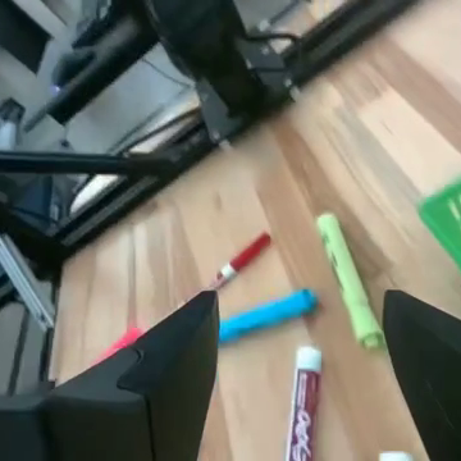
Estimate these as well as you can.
Is less or more of the yellow-green marker seen at (347, 295) found on the photo's left half than on its right half? less
With pixel x increasing to the right, is the image centre's x minus the yellow-green marker seen at (347, 295)'s x-coordinate negative or positive? negative
